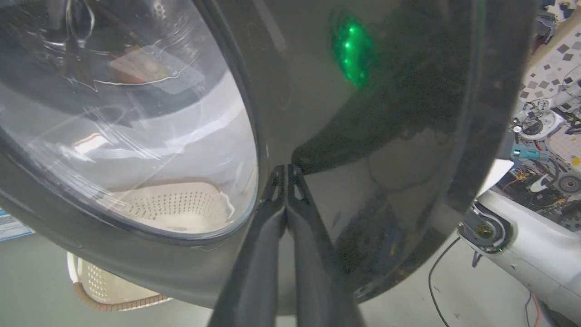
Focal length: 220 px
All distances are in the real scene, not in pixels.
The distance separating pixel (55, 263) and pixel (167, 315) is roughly 256 millimetres.
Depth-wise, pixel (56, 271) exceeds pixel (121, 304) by 88 millimetres.
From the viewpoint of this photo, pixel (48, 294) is 401 millimetres away.
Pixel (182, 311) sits 479 millimetres from the camera.
